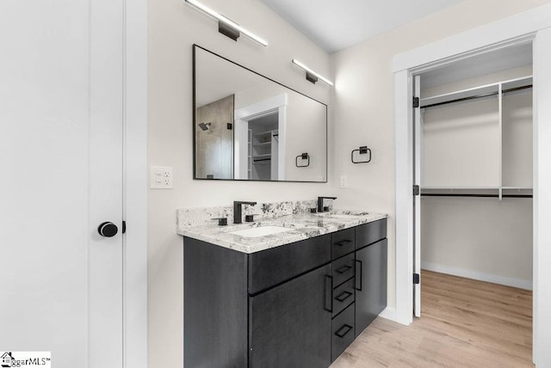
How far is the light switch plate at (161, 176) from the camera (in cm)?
138.8
